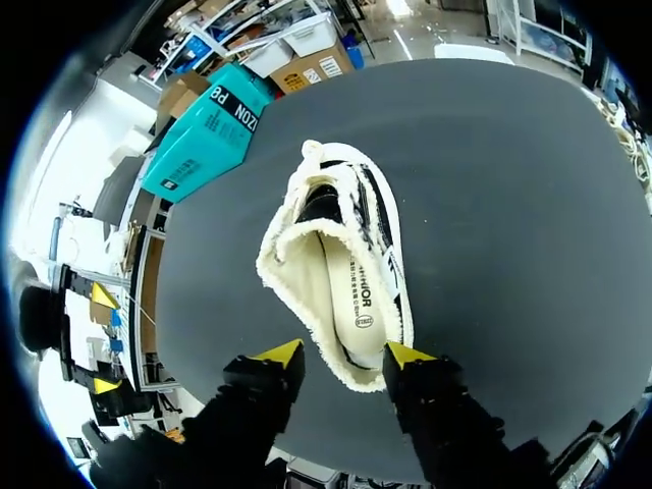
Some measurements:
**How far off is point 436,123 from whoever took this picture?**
22.7 centimetres

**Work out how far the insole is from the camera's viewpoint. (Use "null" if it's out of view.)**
20.3 centimetres

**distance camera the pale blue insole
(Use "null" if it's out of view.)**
null

